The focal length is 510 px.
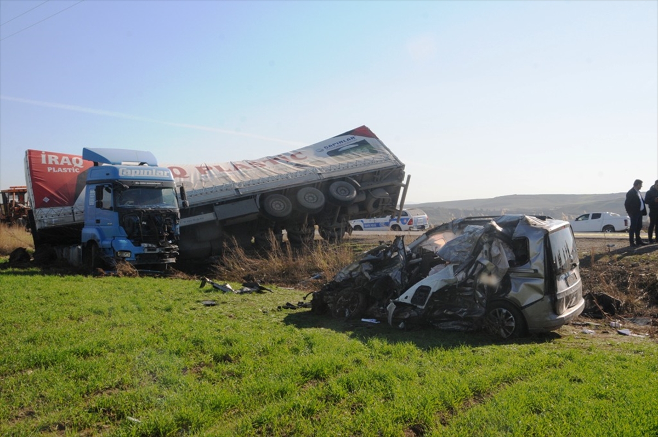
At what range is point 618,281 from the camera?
33.8ft

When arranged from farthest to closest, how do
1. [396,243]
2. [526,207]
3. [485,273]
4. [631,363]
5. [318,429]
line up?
[526,207] → [396,243] → [485,273] → [631,363] → [318,429]

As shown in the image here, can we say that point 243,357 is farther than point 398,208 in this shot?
No

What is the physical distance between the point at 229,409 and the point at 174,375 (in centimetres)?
90

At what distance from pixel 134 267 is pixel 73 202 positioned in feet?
12.9

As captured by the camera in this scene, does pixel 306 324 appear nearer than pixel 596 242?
Yes

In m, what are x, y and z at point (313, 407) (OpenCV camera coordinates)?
(-0.12, 1.50, 4.05)

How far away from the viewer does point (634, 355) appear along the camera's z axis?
578 centimetres

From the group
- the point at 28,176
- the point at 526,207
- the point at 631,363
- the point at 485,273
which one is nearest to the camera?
the point at 631,363

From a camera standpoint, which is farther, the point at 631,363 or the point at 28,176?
the point at 28,176

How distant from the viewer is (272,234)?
1574 cm

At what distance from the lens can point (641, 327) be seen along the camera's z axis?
315 inches

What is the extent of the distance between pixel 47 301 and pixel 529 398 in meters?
7.50

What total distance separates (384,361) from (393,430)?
1666 millimetres

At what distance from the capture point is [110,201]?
13.4m

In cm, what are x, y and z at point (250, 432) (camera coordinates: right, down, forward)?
(-57, 154, 366)

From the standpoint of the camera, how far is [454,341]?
629 cm

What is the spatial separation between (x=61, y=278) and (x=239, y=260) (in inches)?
179

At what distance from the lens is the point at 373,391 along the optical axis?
438 centimetres

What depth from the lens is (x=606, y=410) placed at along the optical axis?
397 centimetres

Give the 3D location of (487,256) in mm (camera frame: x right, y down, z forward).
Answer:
(2089, 498, 6691)

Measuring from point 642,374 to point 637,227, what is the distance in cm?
947

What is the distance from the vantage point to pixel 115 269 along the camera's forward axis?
42.4ft
